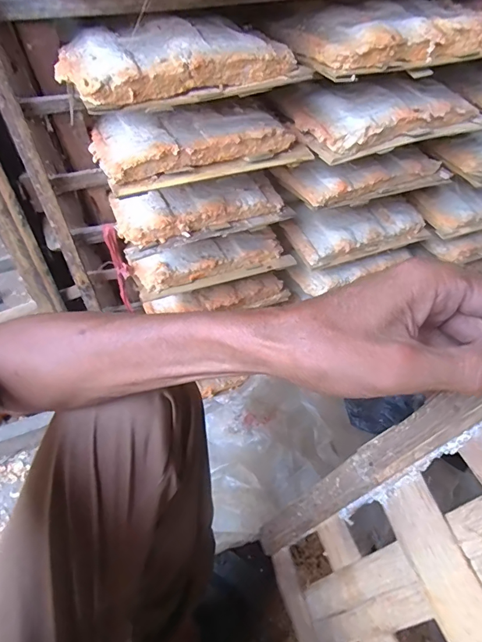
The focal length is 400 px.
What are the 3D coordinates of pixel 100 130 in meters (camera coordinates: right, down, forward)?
(-0.162, -0.220, 0.456)

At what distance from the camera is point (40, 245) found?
0.51 m

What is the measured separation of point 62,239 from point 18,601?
0.38 m

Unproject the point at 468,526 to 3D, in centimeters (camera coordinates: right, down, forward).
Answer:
(12.4, 11.2, 21.5)

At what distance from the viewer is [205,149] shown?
0.42 meters

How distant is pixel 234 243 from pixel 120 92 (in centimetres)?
25.4

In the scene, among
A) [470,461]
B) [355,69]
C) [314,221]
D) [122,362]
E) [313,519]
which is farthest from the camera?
[314,221]

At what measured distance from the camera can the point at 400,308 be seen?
0.20 metres

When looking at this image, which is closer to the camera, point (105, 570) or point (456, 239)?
point (105, 570)

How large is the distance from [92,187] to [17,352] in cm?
27.4

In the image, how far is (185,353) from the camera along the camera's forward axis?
0.828ft

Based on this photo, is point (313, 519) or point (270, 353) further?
point (313, 519)

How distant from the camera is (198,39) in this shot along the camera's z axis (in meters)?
0.37

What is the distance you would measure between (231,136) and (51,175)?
8.37 inches

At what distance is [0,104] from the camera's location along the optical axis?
0.38 meters

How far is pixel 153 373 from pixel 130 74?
0.26m

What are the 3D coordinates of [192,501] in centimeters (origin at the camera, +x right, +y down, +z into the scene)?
(-4.9, 18.1, 39.6)

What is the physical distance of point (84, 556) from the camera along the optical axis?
327mm

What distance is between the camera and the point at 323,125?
467 mm

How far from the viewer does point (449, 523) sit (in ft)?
0.73

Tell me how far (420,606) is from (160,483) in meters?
0.20

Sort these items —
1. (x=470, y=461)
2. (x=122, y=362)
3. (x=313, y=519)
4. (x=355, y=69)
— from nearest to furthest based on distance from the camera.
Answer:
1. (x=470, y=461)
2. (x=122, y=362)
3. (x=313, y=519)
4. (x=355, y=69)

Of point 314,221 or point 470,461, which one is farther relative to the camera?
point 314,221
